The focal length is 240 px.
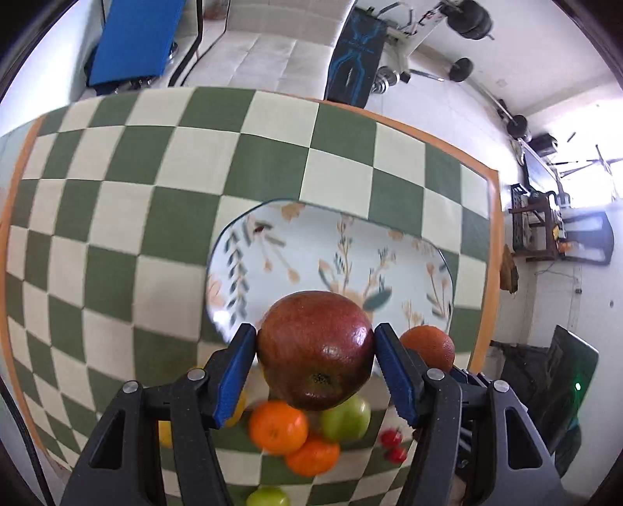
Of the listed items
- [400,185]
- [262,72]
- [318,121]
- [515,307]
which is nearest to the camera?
[318,121]

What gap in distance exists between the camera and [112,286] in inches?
7.30

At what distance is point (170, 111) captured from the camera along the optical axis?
0.198 m

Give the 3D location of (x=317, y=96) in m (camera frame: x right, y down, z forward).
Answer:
(0.011, -0.462, 0.538)

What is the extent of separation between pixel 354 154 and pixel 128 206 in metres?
0.259

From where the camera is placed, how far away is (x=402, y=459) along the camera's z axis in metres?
0.250

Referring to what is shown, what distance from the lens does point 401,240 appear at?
24.2 cm

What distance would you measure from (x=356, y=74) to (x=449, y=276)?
1.160 meters

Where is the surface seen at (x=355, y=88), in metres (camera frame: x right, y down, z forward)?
(0.204, -0.857, 0.921)

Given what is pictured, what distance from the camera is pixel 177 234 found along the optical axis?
20.6cm

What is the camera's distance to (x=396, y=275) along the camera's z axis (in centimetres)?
25.5

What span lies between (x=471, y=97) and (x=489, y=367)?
2.223m

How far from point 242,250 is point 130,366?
188 mm

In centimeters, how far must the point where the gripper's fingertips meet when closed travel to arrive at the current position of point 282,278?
10.1

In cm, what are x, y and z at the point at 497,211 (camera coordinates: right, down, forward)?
(32.5, -9.4, 32.3)

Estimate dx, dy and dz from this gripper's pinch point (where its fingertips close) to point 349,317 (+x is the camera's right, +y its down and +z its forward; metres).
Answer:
(0.016, -0.011, -0.024)

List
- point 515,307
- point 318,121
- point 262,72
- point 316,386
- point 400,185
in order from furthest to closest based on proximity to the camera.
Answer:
point 515,307 → point 262,72 → point 400,185 → point 318,121 → point 316,386

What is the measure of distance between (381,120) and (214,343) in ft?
1.114

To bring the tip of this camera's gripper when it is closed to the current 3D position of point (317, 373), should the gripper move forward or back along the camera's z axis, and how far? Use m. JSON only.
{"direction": "back", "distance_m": 0.036}

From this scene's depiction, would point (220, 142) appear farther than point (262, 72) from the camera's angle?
No

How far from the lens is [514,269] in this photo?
106.8cm

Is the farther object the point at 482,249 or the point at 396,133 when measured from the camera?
the point at 482,249

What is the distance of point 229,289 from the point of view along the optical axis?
8.09 inches

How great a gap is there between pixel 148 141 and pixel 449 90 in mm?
2047

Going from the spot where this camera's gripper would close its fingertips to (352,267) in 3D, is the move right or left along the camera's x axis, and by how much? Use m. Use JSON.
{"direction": "right", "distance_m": 0.040}

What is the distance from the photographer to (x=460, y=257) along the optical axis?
295mm

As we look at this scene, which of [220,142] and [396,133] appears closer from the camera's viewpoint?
[220,142]
